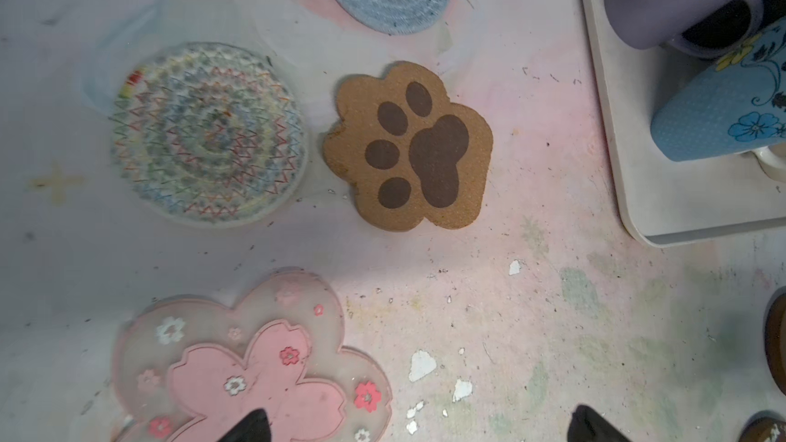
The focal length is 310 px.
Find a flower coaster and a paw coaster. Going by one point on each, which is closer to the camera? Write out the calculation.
Flower coaster: at (244, 385), depth ≈ 18.0 cm
Paw coaster: at (408, 149), depth ≈ 22.2 cm
Depths: 18.0 < 22.2
Closer: flower coaster
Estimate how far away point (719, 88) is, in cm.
23.9
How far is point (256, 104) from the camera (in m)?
0.195
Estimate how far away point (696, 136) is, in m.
0.263
